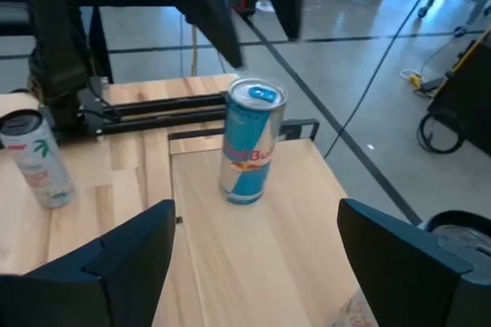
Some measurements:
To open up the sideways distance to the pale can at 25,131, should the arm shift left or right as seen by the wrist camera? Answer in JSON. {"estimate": "right"}
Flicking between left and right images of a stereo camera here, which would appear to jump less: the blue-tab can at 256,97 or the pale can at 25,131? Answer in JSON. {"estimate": "the pale can"}
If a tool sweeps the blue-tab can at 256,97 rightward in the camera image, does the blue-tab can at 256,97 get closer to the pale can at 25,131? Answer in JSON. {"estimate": "no"}
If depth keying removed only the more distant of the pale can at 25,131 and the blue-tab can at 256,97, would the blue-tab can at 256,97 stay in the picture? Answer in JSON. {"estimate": "yes"}
